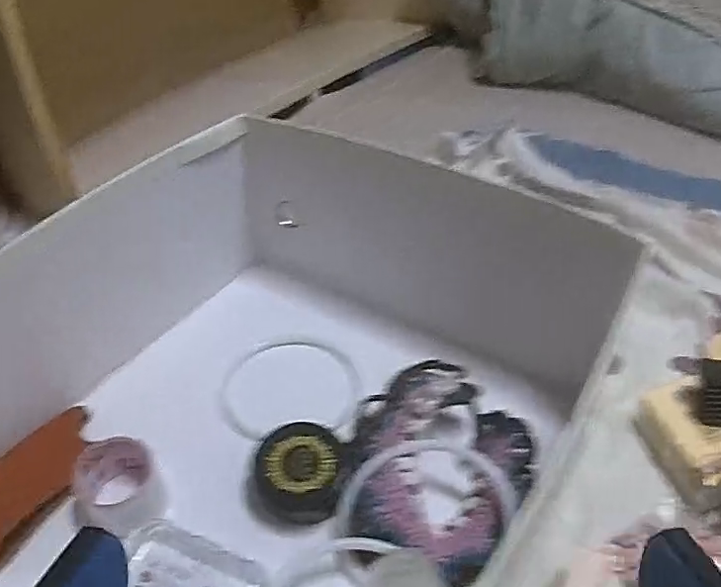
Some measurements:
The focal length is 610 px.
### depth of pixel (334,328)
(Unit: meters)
0.378 m.

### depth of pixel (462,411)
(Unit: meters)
0.315 m.

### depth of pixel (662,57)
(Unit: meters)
0.630 m.

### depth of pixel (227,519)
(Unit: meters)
0.275 m.

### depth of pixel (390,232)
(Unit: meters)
0.349 m.

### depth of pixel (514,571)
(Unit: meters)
0.248 m.

